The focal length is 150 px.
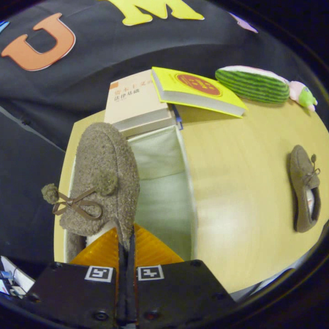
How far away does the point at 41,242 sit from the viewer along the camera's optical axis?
1.760 feet

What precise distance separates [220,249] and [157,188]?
22.7 centimetres

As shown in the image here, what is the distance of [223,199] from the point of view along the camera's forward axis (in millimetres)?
301

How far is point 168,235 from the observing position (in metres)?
0.29

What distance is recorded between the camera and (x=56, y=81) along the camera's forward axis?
0.40 metres

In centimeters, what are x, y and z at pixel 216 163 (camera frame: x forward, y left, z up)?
(34.5, -12.9, 0.2)

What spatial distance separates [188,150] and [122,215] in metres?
0.30

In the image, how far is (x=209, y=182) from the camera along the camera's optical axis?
32.8 cm

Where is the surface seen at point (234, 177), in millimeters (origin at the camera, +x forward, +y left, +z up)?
(319, -168, -33)

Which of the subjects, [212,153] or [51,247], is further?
[51,247]

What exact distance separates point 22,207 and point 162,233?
77.8cm

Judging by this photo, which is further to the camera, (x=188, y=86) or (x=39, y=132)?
(x=39, y=132)

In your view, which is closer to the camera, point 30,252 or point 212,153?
point 212,153

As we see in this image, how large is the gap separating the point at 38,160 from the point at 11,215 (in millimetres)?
415

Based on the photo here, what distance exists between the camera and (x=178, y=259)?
0.08m

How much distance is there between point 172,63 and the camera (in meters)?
0.46

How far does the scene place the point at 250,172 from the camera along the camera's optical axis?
0.31 m
